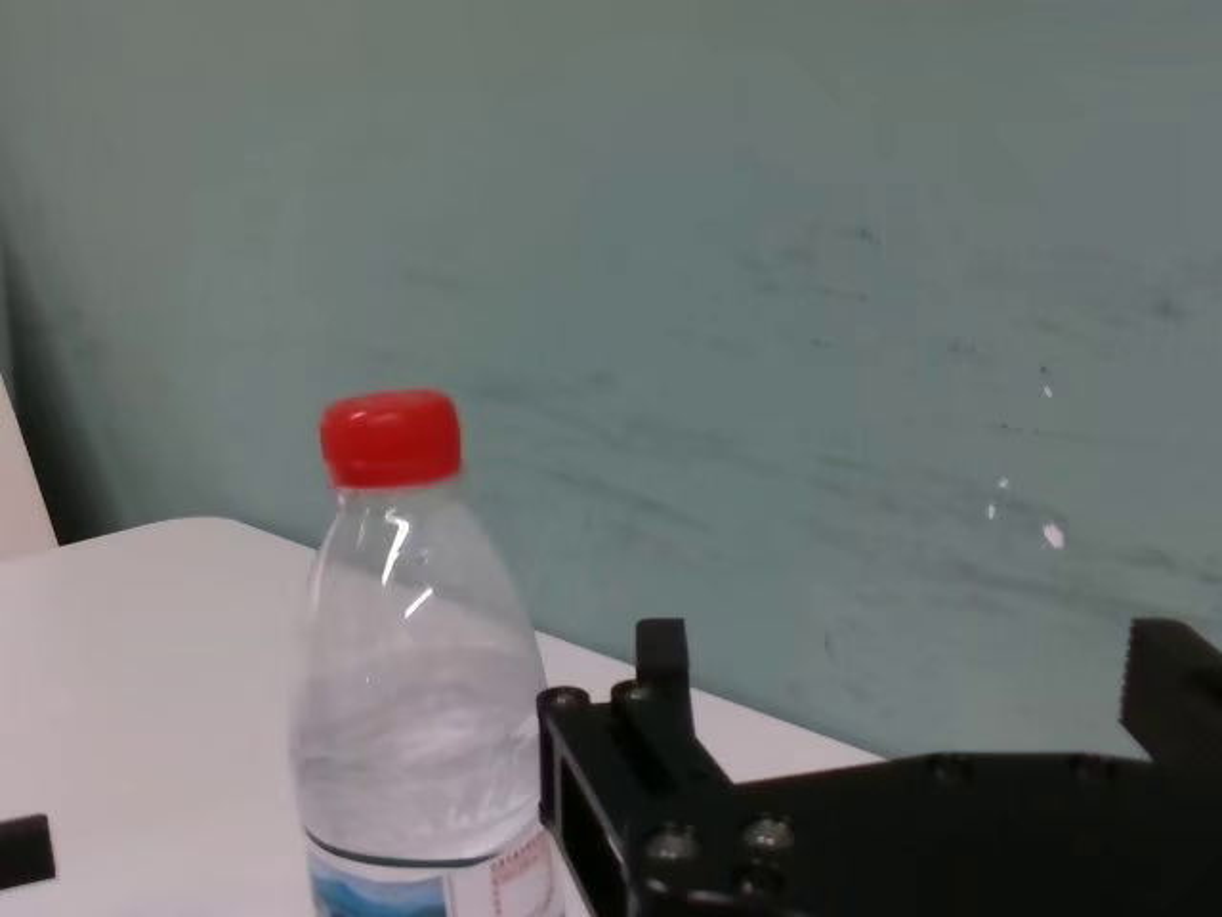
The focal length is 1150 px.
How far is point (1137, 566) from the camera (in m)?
0.437
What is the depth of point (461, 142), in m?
0.647
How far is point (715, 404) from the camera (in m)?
0.563
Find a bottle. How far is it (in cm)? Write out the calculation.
Pixel: (413, 730)
Endpoints: (304, 668), (536, 648)
Apparent span = √((536 - 304)² + (668 - 648)²) = 233 px
Physical span ≈ 5.4 cm
Distance = focal length · physical span / apparent span = 1150 · 5.4 / 233 = 26.7 cm
